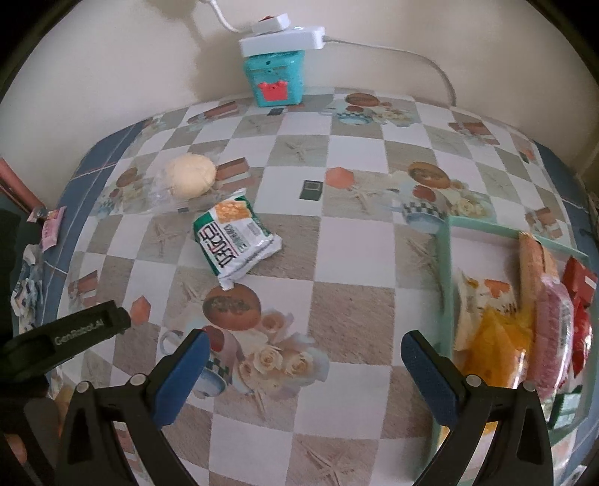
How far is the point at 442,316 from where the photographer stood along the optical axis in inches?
6.15

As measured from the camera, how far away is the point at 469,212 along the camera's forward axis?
0.619 ft

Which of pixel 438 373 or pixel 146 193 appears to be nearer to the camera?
pixel 438 373

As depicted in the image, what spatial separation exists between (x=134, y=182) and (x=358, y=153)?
12.16 inches

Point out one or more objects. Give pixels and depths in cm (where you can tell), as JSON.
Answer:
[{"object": "white power strip", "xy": [283, 40]}, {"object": "pale green tray", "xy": [443, 261], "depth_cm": 15.9}, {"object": "teal box", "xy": [276, 80], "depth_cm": 23.6}]

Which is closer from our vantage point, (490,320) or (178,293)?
(490,320)

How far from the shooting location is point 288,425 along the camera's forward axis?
0.449 feet

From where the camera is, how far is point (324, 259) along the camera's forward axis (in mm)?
184

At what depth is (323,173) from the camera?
0.219m

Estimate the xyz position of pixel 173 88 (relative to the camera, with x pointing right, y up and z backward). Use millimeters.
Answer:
(-252, 339, -292)

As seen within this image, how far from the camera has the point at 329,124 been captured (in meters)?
0.253

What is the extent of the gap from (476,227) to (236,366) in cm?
23.1

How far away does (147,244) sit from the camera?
20.8cm

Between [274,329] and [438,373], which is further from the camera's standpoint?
[274,329]

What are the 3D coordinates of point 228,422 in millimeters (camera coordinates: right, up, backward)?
(-58, -123, -140)

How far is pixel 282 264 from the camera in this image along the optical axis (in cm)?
18.6

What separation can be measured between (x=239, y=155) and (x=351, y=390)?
26.5 centimetres

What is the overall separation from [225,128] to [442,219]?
11.75 inches
